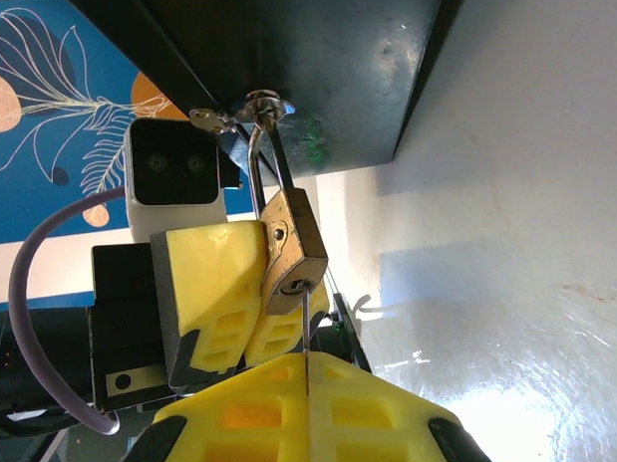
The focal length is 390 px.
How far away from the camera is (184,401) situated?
6.8cm

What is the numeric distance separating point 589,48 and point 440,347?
156 mm

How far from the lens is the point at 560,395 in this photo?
0.11 m

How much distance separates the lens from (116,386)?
0.510ft

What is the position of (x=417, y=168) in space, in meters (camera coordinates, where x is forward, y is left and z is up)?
(0.205, -0.057, 0.032)

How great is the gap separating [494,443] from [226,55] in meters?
0.17

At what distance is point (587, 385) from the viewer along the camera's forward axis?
0.10 m

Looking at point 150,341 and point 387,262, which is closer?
point 150,341

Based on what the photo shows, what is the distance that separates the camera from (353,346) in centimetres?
47.8

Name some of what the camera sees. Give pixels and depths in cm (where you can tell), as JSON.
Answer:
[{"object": "thin silvery key", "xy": [306, 338]}, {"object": "brass padlock", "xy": [292, 251], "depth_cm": 10.5}]

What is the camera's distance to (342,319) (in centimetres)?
54.2

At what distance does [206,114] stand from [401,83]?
73 mm

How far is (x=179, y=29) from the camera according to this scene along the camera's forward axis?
0.10m

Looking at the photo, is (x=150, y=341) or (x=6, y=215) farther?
(x=6, y=215)

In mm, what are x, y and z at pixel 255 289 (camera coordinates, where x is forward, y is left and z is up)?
(114, 15, -17)

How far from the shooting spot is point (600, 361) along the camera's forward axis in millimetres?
96

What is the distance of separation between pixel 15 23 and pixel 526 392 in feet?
2.86

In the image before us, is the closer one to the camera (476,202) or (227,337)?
(227,337)
